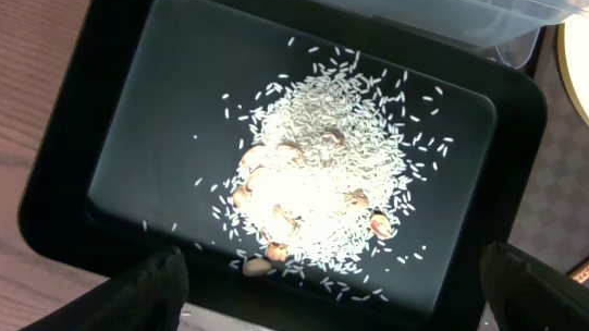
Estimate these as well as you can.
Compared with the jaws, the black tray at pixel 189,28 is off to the left.
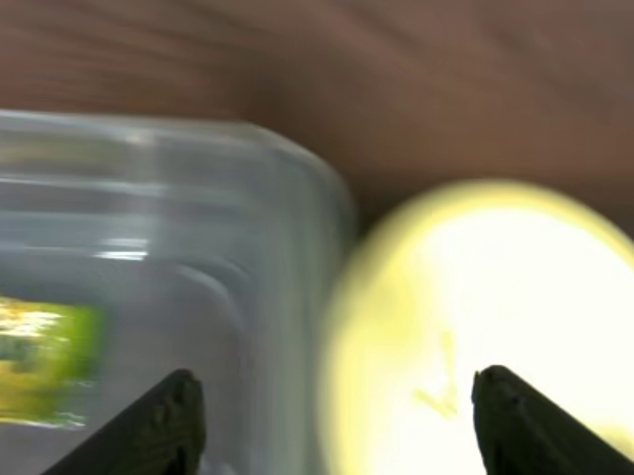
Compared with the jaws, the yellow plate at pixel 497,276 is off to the right.
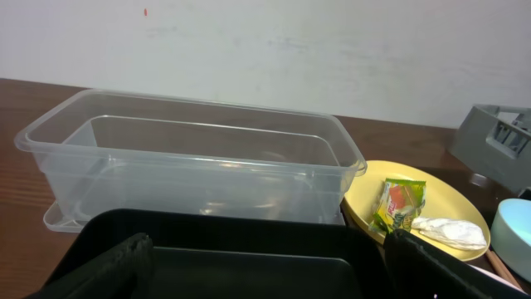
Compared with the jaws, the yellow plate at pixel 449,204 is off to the right.
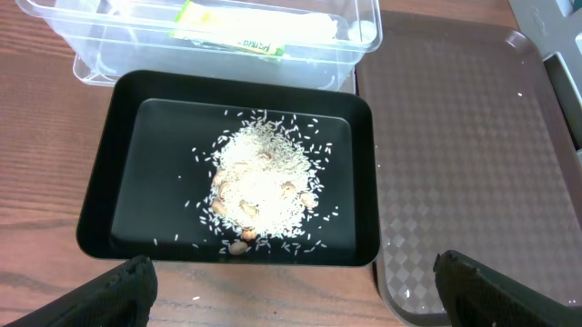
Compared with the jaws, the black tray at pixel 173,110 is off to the left.
